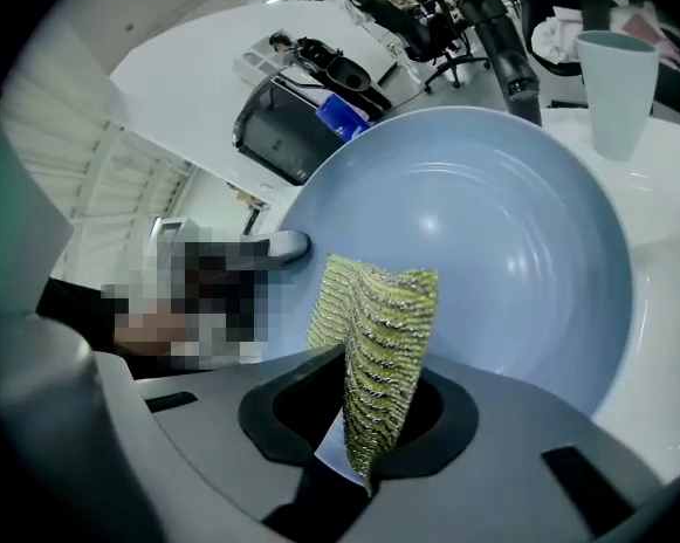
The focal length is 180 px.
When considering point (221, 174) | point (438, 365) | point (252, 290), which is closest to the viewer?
point (438, 365)

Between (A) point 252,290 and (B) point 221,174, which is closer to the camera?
(A) point 252,290

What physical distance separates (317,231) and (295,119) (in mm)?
1267

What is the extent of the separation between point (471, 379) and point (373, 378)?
4.3 centimetres

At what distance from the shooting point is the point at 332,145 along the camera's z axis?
110.1 cm

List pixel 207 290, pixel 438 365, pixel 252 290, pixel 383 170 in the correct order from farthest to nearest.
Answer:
pixel 252 290, pixel 207 290, pixel 383 170, pixel 438 365

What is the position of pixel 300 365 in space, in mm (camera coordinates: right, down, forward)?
(-19, 45, 79)

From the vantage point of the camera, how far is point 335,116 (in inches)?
9.30

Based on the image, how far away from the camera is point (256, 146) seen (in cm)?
113.6

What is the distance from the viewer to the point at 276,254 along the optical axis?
15.3 cm

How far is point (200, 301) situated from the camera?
5.85 inches

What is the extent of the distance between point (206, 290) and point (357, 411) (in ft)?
0.540

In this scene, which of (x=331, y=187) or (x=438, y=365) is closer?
(x=438, y=365)

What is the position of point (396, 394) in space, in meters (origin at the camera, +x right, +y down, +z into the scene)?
(0.023, 0.054, 0.066)

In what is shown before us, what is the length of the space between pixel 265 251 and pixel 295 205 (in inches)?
2.17

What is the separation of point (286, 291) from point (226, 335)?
0.075 m

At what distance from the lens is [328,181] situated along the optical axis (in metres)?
0.154

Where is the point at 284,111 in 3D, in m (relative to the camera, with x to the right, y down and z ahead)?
(-0.393, -1.031, 0.898)

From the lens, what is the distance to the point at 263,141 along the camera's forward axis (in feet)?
3.466

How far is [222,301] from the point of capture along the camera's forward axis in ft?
0.539

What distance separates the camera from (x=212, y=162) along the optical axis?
1223 millimetres

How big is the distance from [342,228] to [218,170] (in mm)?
1741

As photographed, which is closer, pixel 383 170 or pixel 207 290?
pixel 383 170
